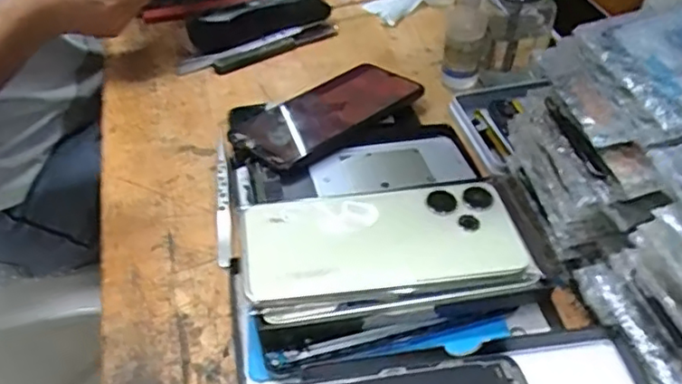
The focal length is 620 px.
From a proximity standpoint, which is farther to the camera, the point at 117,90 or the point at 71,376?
the point at 71,376

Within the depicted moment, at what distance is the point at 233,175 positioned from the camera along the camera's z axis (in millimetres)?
464

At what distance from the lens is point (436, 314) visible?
1.174 feet

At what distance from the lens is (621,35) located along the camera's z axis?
33.5 centimetres

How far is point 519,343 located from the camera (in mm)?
339

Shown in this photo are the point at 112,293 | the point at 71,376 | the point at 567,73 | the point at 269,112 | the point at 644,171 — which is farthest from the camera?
the point at 71,376

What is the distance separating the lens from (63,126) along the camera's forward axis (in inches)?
26.69

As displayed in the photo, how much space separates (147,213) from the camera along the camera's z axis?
0.45 metres

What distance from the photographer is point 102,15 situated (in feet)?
1.67

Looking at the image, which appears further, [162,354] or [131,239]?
[131,239]

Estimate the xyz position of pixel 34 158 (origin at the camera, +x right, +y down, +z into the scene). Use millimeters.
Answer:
(-329, -35, 667)

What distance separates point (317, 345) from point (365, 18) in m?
0.38

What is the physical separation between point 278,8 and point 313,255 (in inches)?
12.41

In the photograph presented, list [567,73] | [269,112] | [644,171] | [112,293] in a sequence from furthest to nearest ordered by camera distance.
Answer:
1. [269,112]
2. [112,293]
3. [567,73]
4. [644,171]

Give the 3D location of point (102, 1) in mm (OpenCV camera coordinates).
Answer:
(-189, -151, 493)

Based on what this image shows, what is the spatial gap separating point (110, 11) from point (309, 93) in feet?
0.57

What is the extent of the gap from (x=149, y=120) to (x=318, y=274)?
0.787 ft

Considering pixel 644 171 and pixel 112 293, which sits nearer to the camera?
pixel 644 171

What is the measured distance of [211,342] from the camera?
37.2 cm

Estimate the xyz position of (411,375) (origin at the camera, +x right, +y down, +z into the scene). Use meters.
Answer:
(0.037, 0.096, 0.324)

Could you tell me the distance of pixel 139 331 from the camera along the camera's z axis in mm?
377

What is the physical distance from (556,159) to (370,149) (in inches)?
6.00

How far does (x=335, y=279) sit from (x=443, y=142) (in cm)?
17.3
